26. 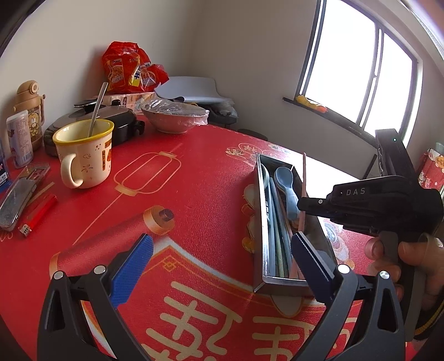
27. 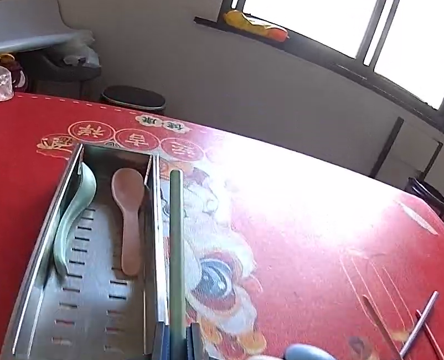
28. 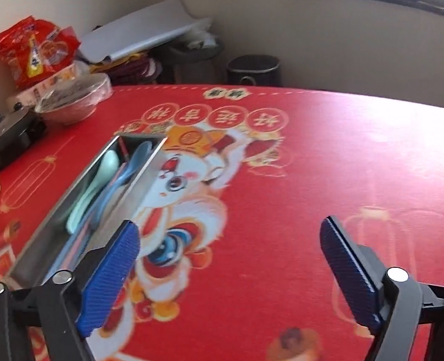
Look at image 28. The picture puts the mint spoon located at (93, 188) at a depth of 33 centimeters.
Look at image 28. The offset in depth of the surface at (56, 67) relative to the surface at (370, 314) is 58 centimeters.
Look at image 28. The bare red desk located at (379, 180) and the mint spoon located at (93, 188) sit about 39 centimeters from each other.
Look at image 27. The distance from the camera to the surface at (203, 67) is 129 centimeters.
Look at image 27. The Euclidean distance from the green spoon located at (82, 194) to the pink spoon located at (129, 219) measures 5 centimeters.
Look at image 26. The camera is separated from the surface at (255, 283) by 15 centimeters.
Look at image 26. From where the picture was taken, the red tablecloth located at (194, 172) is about 31 centimeters away.
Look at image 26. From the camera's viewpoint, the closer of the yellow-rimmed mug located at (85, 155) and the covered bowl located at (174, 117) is the yellow-rimmed mug.
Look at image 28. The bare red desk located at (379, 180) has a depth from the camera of 30 centimeters.
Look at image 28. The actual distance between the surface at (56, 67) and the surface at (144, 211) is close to 66 centimeters.
